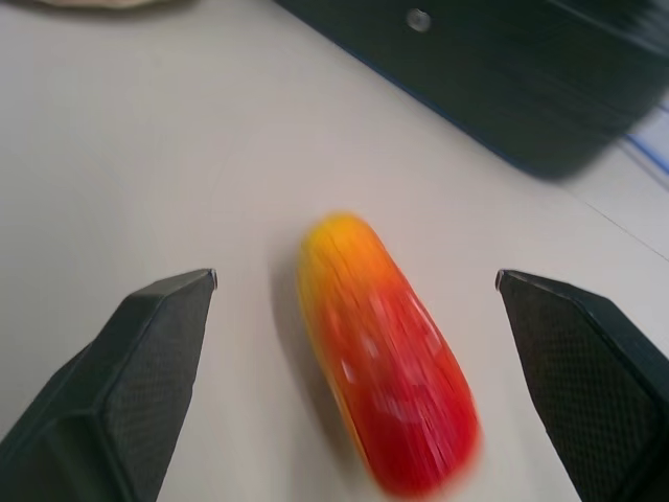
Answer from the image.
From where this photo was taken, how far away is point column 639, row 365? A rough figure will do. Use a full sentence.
The depth at point column 639, row 365 is 6 cm.
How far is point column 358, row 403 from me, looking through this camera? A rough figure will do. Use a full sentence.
Point column 358, row 403 sits 13 cm from the camera.
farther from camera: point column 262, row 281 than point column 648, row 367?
Yes
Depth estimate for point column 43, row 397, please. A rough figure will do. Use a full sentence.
The z-distance from the camera to point column 43, row 397 is 6 cm.
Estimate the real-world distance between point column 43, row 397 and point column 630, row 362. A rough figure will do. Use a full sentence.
The distance of point column 43, row 397 from point column 630, row 362 is about 9 cm.
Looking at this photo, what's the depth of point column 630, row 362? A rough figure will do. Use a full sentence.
The distance from the camera to point column 630, row 362 is 6 cm.
